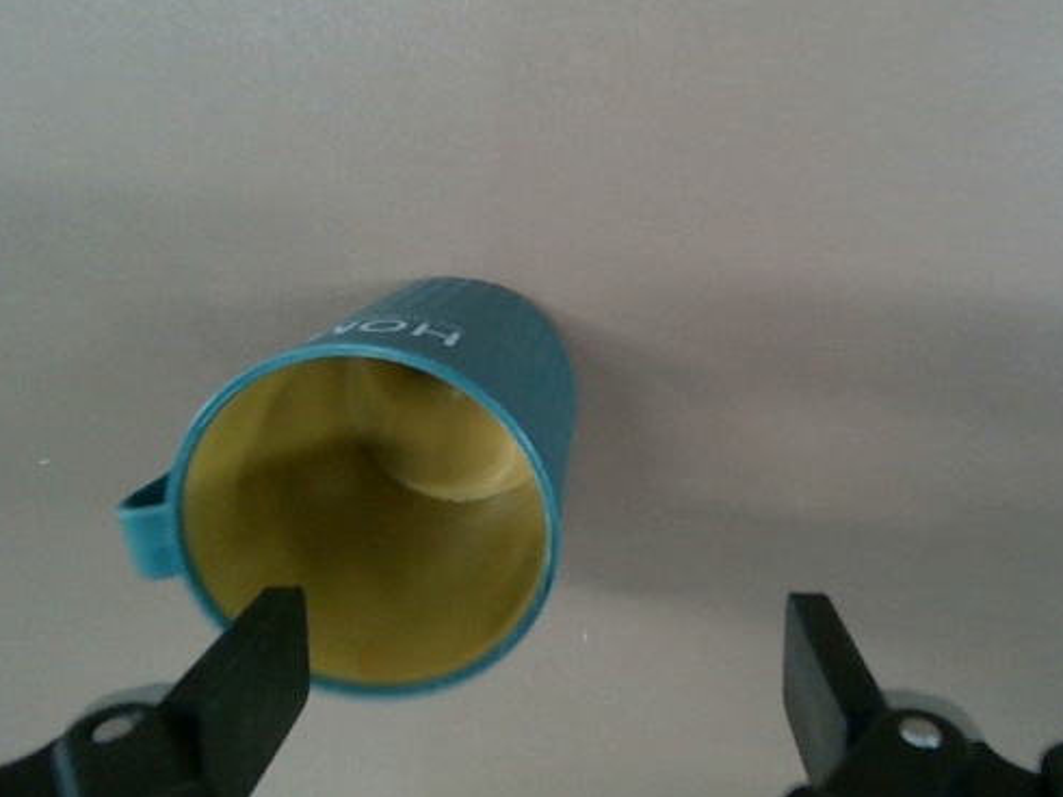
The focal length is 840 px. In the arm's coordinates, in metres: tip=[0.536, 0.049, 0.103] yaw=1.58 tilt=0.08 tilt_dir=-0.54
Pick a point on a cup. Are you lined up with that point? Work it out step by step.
Cup: at (375, 468)
Going straight down, the gripper lands at: (586, 432)
Gap right in the image ~ -0.069 m
Gap up in the image ~ -0.011 m
Image right, in the arm's axes = (cos(yaw), sin(yaw)) = (cos(1.58), sin(1.58)) = (-0.009, 1.000)
Image up, in the arm's axes = (-sin(yaw), cos(yaw)) = (-1.000, -0.009)
Move = gap right * image right + gap up * image up = -0.069 * (-0.009, 1.000) + (-0.011) * (-1.000, -0.009) = (0.012, -0.069) m
New position = tip + move = (0.536, 0.049) + (0.012, -0.069) = (0.548, -0.020) m
Length of the move = sqrt(0.012**2 + (-0.069)**2) = 0.070 m
Lined up (within 0.02 m)? 0.070 >= 0.02, so no
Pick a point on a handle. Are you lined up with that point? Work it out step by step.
Handle: at (143, 516)
Going straight down, the gripper lands at: (586, 432)
Gap right in the image ~ -0.098 m
Gap up in the image ~ 0.008 m, ignoring height (the point only appears below the landing spot because of the viewpoint)
Image right, in the arm's axes = (cos(yaw), sin(yaw)) = (cos(1.58), sin(1.58)) = (-0.009, 1.000)
Image up, in the arm's axes = (-sin(yaw), cos(yaw)) = (-1.000, -0.009)
Move = gap right * image right + gap up * image up = -0.098 * (-0.009, 1.000) + 0.008 * (-1.000, -0.009) = (-0.007, -0.098) m
New position = tip + move = (0.536, 0.049) + (-0.007, -0.098) = (0.529, -0.049) m
Length of the move = sqrt((-0.007)**2 + (-0.098)**2) = 0.098 m
Lined up (within 0.02 m)? 0.098 >= 0.02, so no
